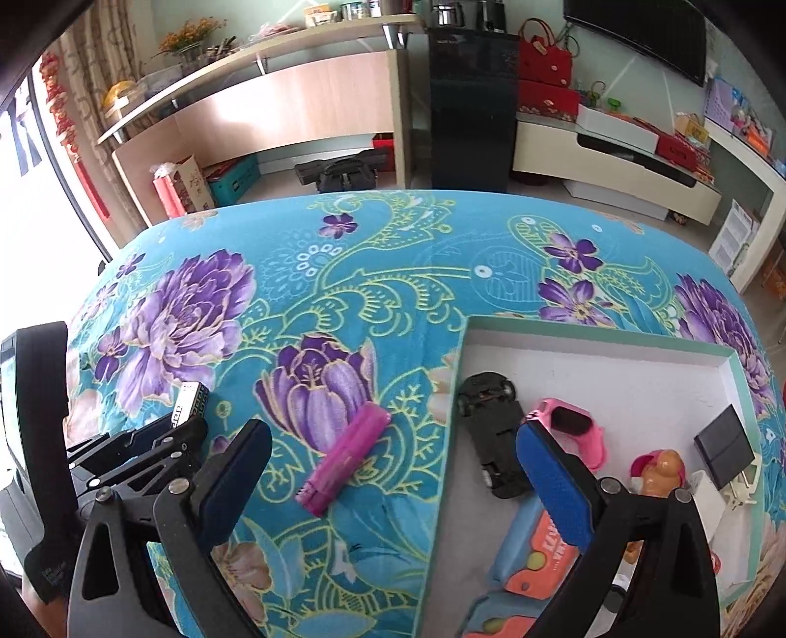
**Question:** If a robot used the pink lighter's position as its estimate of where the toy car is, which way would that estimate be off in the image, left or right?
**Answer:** Left.

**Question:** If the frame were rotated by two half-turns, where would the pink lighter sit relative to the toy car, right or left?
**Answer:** Left.

